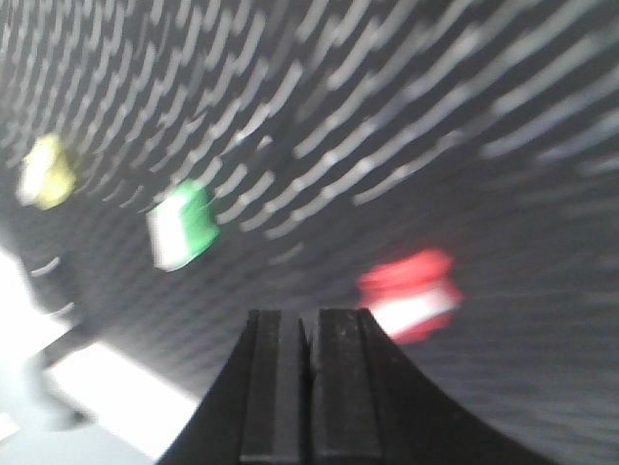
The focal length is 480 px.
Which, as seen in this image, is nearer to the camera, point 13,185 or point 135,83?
point 135,83

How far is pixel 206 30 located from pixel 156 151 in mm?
84

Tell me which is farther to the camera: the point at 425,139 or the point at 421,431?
the point at 425,139

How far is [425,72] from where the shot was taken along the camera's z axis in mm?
182

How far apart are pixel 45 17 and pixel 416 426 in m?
0.309

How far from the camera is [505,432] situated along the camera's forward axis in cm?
24.3

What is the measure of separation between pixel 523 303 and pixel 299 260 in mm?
107

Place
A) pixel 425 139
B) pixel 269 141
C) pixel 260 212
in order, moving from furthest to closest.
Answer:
pixel 260 212
pixel 269 141
pixel 425 139

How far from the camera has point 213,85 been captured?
228 millimetres

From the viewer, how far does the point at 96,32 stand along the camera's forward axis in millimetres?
258

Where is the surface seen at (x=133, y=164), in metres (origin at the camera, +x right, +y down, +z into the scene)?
(-0.106, -0.041, 0.290)

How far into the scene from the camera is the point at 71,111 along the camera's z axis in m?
0.302

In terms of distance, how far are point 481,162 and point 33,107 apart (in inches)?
11.41

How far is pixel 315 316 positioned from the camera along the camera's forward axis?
0.864 feet

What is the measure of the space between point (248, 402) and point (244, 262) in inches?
7.71

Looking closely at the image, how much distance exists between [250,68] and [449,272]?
126mm

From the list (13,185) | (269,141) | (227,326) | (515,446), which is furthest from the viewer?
(13,185)

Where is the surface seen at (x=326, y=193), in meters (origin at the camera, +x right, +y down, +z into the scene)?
(0.008, -0.018, 0.228)

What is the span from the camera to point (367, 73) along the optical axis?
188 millimetres

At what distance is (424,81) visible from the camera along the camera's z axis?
7.27 inches

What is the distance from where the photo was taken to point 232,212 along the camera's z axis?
0.263 m

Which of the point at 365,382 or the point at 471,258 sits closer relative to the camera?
the point at 365,382

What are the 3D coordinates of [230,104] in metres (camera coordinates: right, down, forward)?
(-0.038, -0.062, 0.231)
